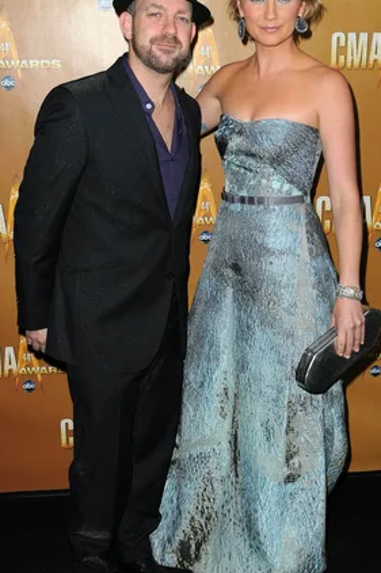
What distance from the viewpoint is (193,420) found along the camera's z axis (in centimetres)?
292

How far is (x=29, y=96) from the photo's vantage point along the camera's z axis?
3312mm

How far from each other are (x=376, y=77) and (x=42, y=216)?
1687mm

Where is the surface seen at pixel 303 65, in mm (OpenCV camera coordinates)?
(374, -734, 2658)

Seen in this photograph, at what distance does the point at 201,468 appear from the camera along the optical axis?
9.60 feet

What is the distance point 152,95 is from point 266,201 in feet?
1.65

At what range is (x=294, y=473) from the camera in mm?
2736

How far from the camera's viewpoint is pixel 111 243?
8.39 ft

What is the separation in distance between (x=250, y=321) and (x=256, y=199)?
421 mm

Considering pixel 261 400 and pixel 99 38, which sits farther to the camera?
pixel 99 38

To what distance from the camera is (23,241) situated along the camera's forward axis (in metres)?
2.54

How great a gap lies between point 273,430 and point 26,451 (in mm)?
1427

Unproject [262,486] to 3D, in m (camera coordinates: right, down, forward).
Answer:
(0.25, 0.70, 2.77)

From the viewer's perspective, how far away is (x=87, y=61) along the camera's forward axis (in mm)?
3310

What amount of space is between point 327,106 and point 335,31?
94 centimetres

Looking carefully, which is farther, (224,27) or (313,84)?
(224,27)

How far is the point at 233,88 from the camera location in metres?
2.82

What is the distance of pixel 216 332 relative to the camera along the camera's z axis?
2.83 m

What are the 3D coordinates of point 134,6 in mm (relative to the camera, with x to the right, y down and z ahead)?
(-177, -895, 2566)

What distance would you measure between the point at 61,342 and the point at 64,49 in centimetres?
134

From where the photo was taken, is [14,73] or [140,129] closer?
[140,129]
